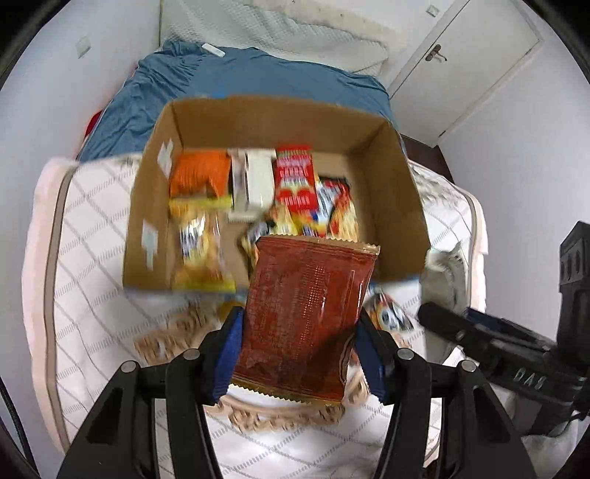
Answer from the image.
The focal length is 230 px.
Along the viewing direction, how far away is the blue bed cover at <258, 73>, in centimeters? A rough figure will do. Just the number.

90

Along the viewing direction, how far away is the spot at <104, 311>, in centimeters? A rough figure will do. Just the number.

22

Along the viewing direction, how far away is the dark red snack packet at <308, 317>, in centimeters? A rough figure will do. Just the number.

11

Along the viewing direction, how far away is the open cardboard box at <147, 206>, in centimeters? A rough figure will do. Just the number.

22

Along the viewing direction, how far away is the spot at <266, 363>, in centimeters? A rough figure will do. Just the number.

10

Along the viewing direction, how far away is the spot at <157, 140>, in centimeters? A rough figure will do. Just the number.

23

